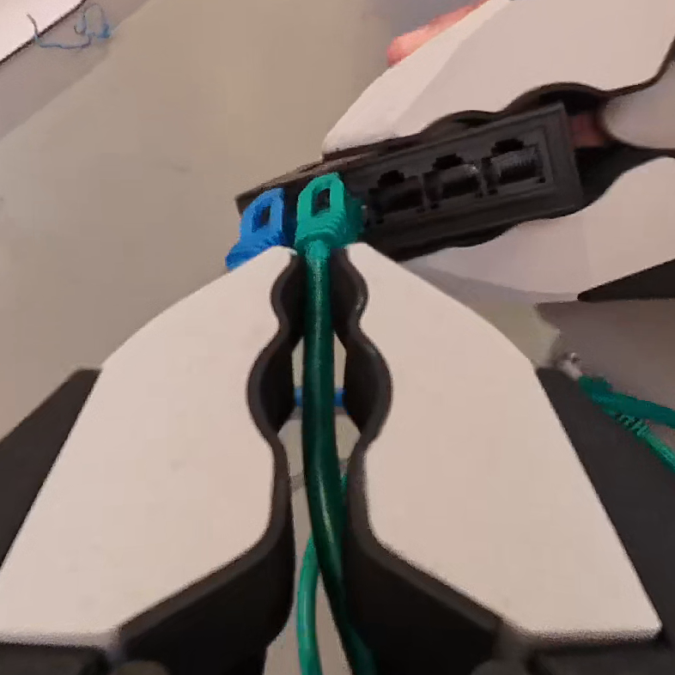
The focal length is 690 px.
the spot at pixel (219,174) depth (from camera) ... 37.0 cm
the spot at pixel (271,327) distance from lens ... 10.3 cm
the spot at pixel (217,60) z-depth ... 40.7 cm
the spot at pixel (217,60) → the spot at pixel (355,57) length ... 8.5 cm
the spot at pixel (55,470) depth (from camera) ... 7.9 cm
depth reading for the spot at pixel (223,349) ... 9.8 cm
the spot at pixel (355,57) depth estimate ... 38.8 cm
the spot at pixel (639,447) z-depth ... 8.4 cm
